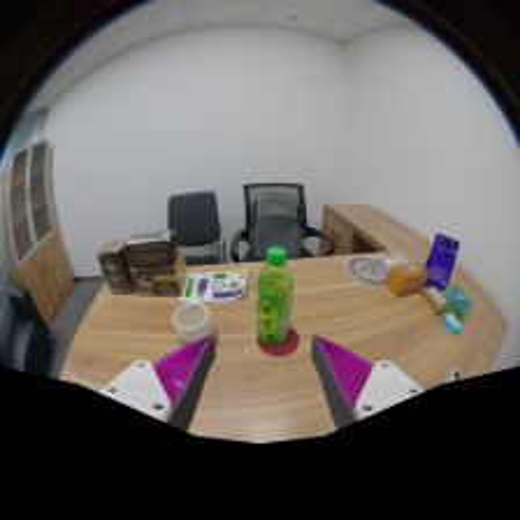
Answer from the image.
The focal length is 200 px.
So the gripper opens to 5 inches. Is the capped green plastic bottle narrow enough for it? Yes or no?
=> yes
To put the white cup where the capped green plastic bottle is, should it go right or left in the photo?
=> right
